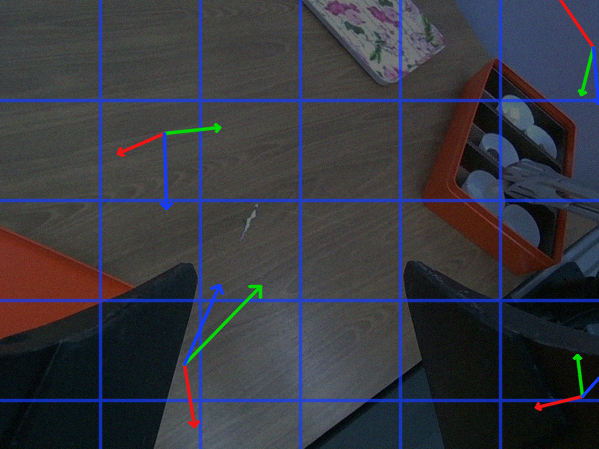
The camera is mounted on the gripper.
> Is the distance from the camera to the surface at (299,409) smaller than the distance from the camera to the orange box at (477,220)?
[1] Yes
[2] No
1
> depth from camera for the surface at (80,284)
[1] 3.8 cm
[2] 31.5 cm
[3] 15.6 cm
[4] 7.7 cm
2
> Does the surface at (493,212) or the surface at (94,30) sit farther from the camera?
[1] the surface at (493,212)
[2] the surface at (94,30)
1
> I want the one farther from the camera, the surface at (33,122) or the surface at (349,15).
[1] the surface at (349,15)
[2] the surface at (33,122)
1
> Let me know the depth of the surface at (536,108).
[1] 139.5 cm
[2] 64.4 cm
2
